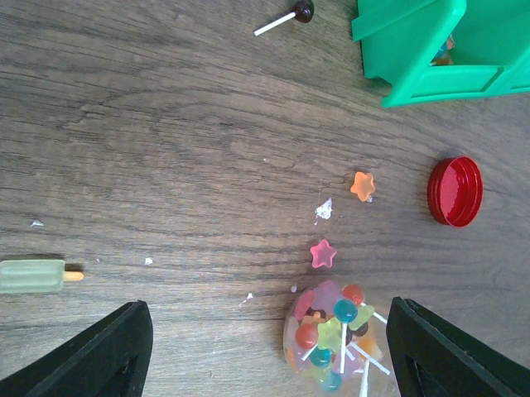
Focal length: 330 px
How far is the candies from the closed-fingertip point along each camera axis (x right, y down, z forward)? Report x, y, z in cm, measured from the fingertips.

(4.0, 3.8, 10.4)

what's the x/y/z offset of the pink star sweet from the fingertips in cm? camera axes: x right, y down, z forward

(3.7, 0.2, 13.3)

